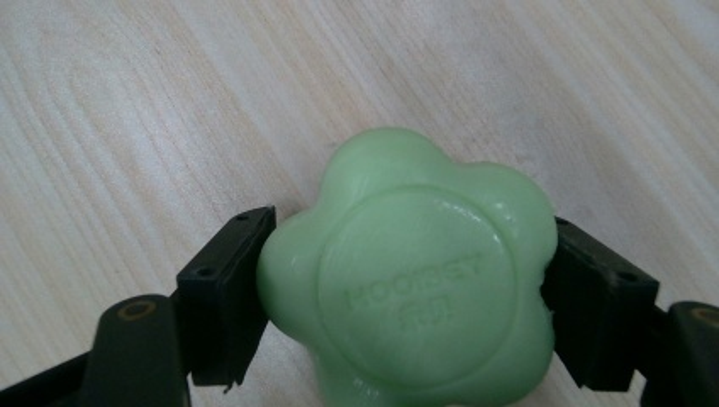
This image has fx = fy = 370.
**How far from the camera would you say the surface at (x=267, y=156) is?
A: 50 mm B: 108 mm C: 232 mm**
B

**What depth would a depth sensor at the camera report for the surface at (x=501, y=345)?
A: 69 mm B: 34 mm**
A

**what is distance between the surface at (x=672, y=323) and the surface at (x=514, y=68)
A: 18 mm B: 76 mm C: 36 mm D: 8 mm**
B

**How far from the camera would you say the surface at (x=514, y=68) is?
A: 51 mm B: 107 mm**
B

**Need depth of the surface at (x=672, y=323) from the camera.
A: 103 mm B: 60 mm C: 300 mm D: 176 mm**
B

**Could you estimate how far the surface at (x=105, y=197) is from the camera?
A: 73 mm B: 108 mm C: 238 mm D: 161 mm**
B

